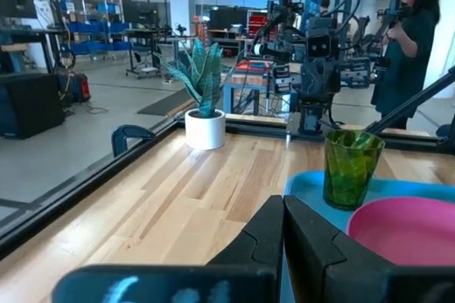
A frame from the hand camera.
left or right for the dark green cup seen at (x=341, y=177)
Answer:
Right
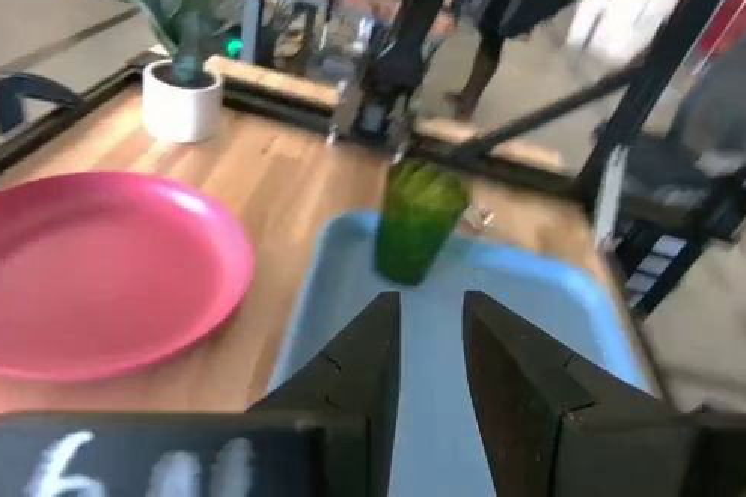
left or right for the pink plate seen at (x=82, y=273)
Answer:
Left
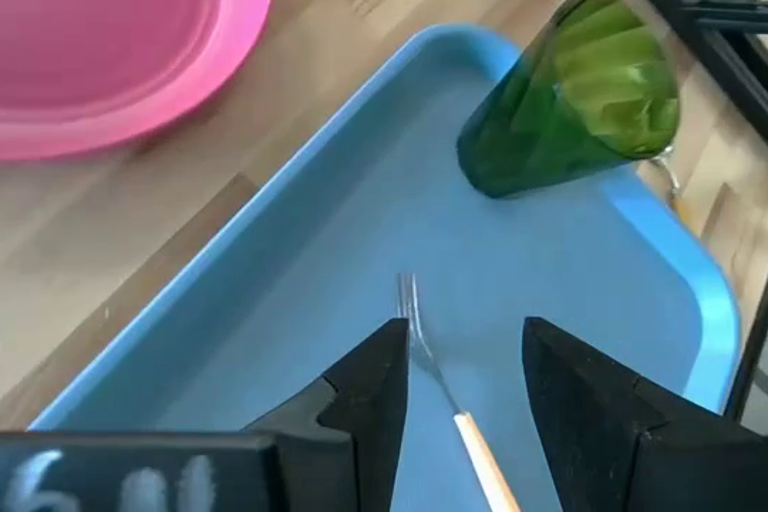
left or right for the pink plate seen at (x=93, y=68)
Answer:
Left
